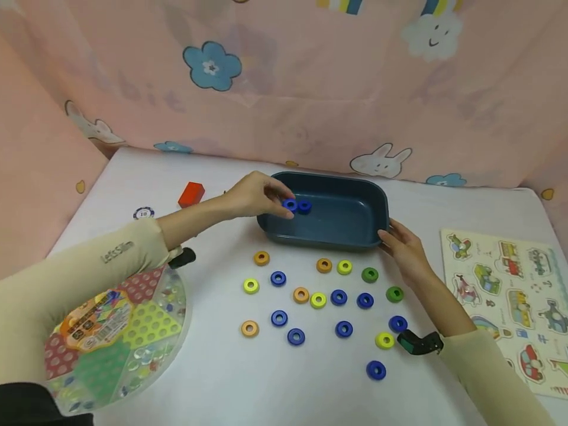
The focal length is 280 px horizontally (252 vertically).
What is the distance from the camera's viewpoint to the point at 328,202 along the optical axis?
59.0cm

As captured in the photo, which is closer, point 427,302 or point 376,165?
point 427,302

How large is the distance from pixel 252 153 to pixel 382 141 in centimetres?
27.8

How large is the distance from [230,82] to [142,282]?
40.5 cm

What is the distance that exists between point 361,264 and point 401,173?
25.5 centimetres

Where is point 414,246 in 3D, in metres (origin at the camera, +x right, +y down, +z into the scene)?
(0.212, 0.060, 0.444)

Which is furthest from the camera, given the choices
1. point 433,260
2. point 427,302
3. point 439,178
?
point 439,178

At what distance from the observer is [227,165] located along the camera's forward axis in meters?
0.68

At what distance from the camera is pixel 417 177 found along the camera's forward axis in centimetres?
62.8

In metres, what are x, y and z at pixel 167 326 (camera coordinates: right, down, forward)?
(-0.188, 0.204, 0.459)

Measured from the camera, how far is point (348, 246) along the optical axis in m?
0.55

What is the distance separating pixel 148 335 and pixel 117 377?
0.07 meters

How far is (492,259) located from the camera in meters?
0.54

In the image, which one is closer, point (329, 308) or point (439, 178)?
point (329, 308)

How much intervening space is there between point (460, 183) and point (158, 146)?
690 mm

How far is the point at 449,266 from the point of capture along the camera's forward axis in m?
0.53

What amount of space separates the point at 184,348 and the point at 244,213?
0.27 metres

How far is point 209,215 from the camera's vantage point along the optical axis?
36.4 cm

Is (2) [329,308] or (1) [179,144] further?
(1) [179,144]

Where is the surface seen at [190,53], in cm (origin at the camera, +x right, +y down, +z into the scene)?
(-13.7, -25.9, 41.4)

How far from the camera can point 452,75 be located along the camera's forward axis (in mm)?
426

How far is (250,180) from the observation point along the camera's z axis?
413mm

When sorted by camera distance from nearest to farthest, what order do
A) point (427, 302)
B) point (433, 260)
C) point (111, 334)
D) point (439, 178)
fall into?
point (427, 302) < point (111, 334) < point (433, 260) < point (439, 178)
